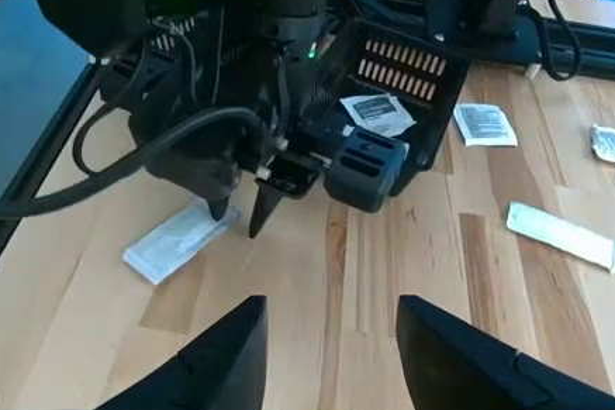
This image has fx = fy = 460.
the white strip wrapper seen at (535, 224) camera distance:
36.0 cm
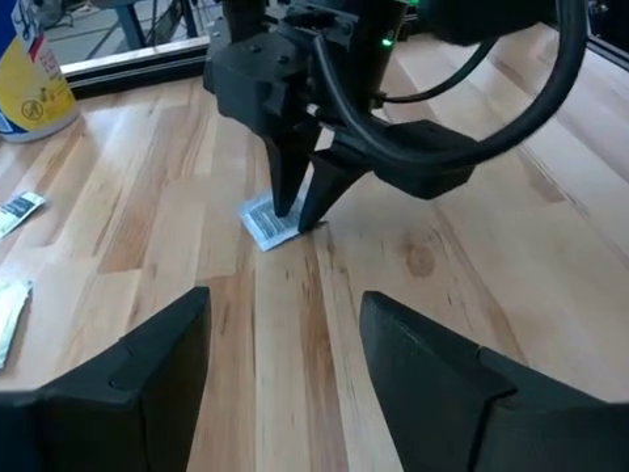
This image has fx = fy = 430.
the thin white packet seen at (9, 215) camera distance:
40.9 cm
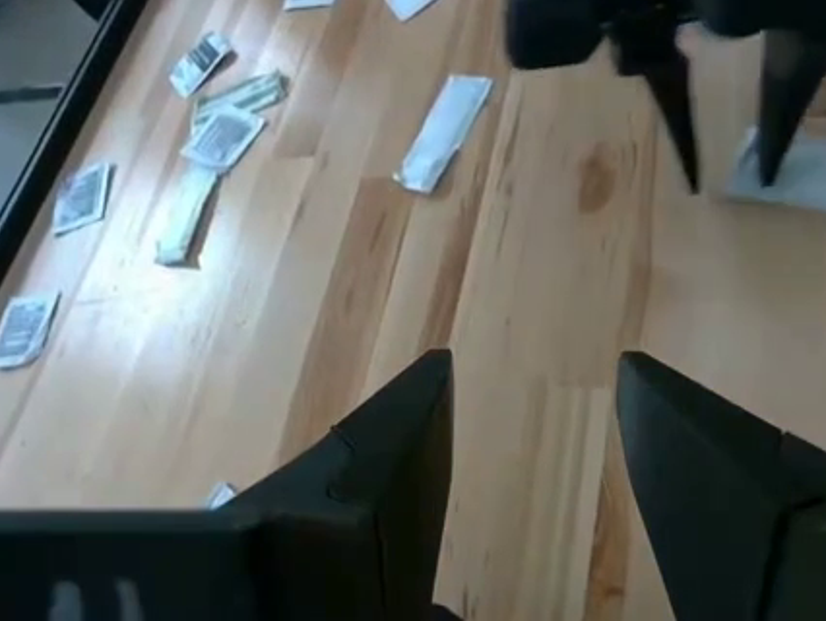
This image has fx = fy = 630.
the thin white packet seen at (466, 90) camera distance:
40.1 cm
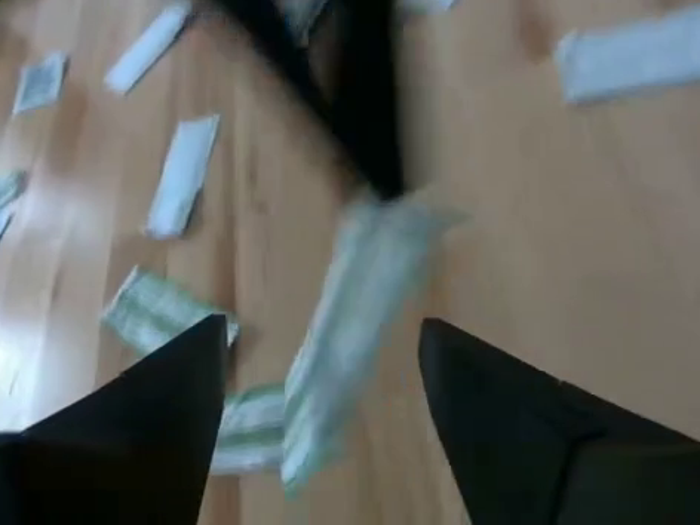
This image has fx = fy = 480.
the white strip seen at (691, 45) camera distance:
20.6 cm
